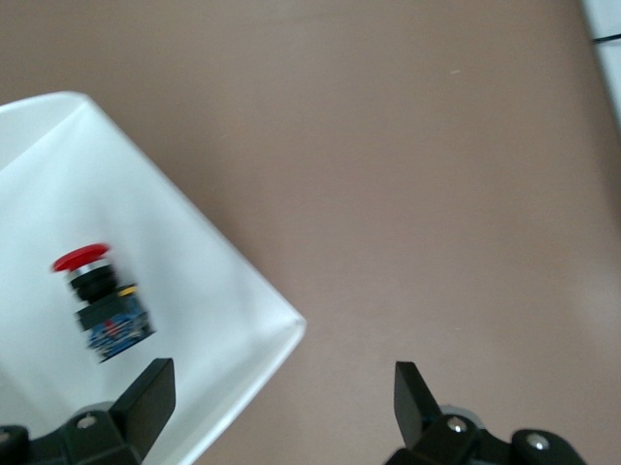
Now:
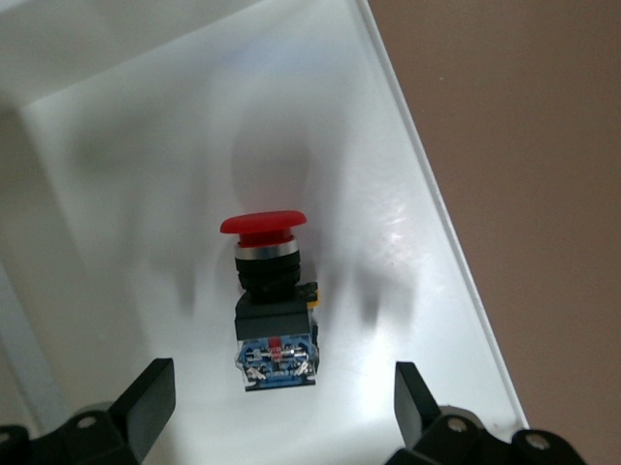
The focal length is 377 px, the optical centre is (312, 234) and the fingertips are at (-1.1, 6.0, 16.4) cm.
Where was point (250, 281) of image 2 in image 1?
[82, 291]
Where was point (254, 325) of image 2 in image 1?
[91, 317]
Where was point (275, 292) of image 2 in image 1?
[99, 292]
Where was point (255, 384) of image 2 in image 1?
[105, 356]
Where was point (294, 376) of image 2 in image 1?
[128, 339]
